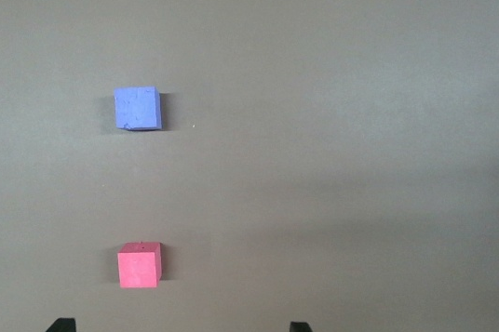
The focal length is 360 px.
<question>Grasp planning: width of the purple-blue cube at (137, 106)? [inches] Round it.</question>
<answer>Probably around 3 in.</answer>
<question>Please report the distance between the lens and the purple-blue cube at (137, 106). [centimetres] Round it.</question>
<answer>Somewhere near 53 cm.</answer>
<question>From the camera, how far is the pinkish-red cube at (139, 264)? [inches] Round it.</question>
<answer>23 in.</answer>
